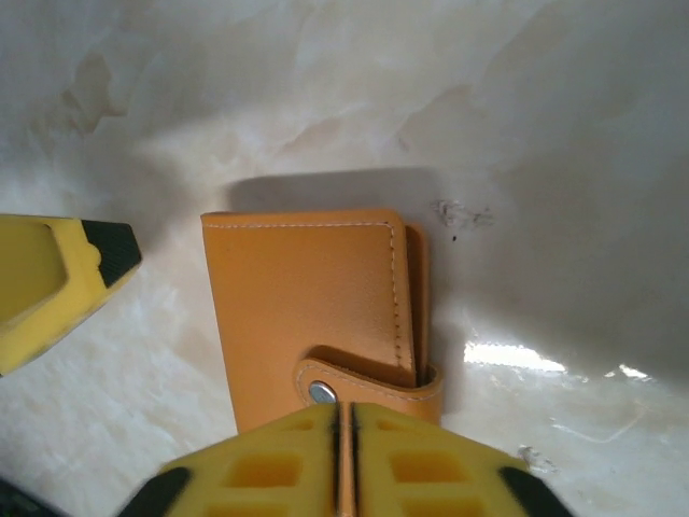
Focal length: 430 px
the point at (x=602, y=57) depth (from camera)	8.5 cm
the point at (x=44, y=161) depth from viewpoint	20.9 cm
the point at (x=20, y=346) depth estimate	13.7 cm
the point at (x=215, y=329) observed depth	17.4 cm
